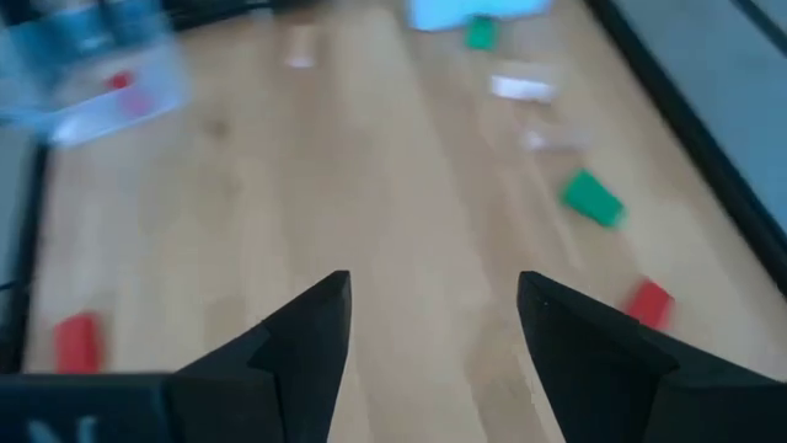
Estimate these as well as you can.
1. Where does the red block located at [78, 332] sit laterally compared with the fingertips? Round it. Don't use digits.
left: thirty-three centimetres
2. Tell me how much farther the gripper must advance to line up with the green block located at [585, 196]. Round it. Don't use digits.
twenty-eight centimetres
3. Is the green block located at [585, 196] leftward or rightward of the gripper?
right
